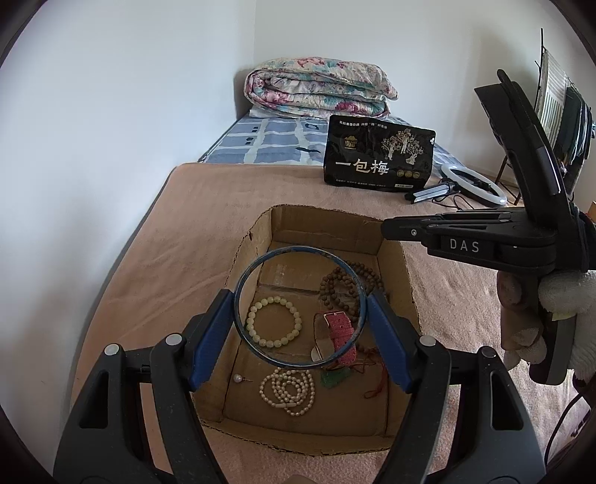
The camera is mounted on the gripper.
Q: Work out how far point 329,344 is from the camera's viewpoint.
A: ~8.4 inches.
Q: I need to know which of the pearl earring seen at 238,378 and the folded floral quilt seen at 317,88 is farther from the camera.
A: The folded floral quilt.
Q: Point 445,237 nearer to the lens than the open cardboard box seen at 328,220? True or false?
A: True.
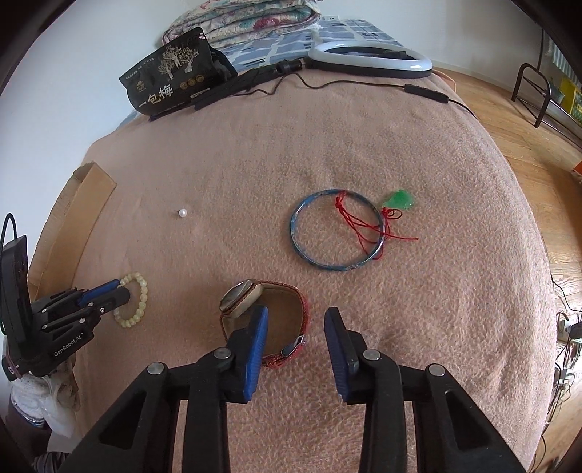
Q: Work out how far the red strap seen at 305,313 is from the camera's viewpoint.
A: ~5.6 inches.
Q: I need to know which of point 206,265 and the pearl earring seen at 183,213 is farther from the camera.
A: The pearl earring seen at 183,213.
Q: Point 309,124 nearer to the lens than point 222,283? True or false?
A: False.
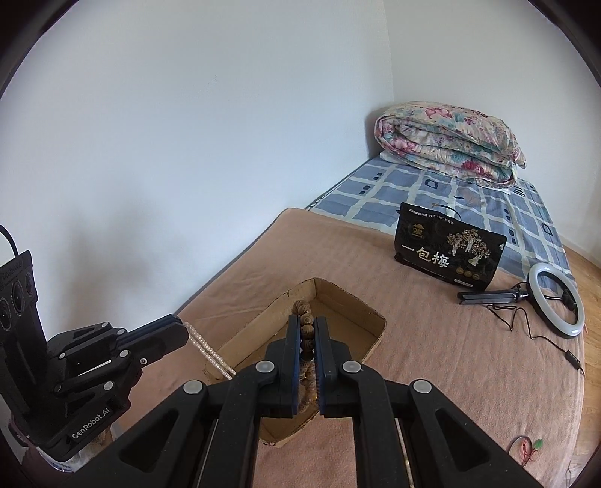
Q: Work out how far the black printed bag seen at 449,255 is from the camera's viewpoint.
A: ~16.0 inches.
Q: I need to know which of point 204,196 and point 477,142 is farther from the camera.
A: Point 477,142.
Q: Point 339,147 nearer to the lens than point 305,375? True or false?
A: False.
